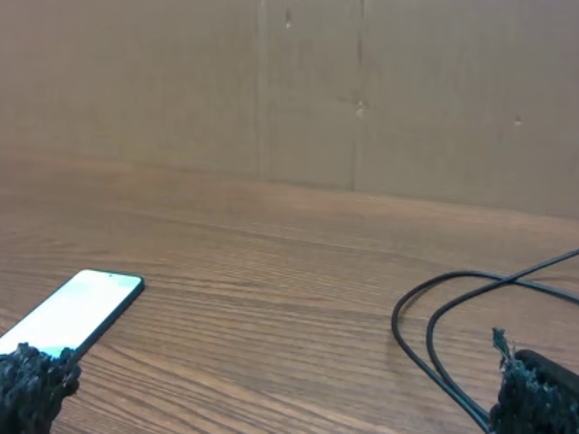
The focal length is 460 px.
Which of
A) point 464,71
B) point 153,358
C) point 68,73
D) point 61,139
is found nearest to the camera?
point 153,358

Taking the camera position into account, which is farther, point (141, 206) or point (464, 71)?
point (141, 206)

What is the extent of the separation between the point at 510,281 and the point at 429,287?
79 mm

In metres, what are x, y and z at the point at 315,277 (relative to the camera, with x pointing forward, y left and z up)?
(0.461, -0.026, -0.060)

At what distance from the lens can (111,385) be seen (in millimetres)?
342

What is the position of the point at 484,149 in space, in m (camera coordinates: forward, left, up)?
(0.569, -0.242, 0.084)

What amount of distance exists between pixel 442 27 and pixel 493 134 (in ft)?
0.464

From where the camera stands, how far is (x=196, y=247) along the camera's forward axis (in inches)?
20.40

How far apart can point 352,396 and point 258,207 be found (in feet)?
1.057

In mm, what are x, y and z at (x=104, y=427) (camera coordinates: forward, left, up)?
(309, 124, -141)

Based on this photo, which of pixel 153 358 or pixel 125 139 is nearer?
pixel 153 358

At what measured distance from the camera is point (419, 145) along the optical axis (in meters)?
0.595

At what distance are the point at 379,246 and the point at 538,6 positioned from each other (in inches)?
12.28

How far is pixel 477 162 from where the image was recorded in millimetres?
578

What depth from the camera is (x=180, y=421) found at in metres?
0.312

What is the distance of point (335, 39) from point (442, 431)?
461mm

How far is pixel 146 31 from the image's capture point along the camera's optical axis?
671mm

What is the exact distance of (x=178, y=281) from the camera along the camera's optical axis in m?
0.458

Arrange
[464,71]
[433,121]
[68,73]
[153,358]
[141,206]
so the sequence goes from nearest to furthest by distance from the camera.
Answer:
[153,358] → [464,71] → [433,121] → [141,206] → [68,73]

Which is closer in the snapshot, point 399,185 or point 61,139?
point 399,185

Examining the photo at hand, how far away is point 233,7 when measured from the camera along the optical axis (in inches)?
24.03

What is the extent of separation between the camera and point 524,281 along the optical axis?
17.46 inches

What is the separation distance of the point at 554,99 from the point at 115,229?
53.7 cm
